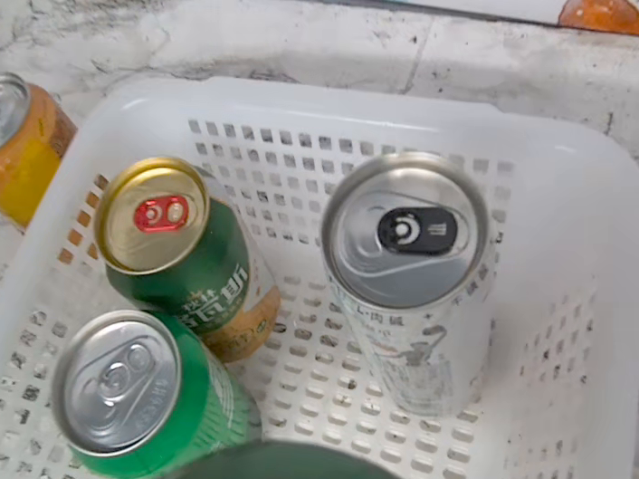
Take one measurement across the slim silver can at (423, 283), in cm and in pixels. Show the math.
True span ≈ 4.9 cm
Edges: (339, 304), (494, 266)
Span in pixels = √((494 − 339)² + (304 − 266)²) = 160 px
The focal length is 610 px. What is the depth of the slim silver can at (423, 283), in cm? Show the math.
Depth = focal length × true span ÷ span in pixels = 610 × 4.9 ÷ 160 = 18.7 cm
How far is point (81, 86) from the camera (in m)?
0.48
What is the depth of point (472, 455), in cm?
30.2
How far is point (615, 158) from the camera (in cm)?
23.7
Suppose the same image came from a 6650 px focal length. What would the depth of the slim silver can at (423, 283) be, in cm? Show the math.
Depth = focal length × true span ÷ span in pixels = 6650 × 4.9 ÷ 160 = 203.7 cm
